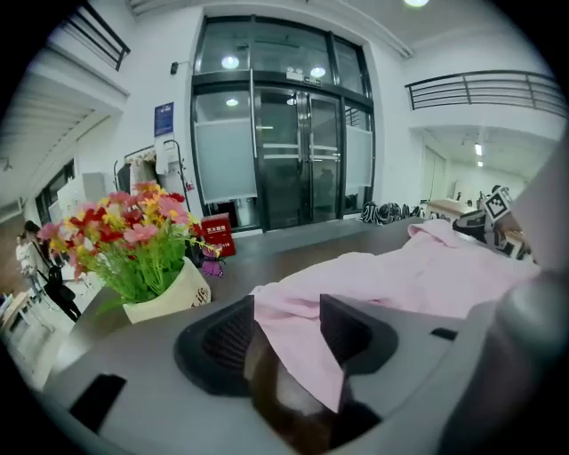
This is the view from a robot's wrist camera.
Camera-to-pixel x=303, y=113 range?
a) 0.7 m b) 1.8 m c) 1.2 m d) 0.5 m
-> b) 1.8 m
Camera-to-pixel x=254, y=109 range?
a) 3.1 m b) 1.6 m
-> b) 1.6 m
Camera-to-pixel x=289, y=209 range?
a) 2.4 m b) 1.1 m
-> a) 2.4 m
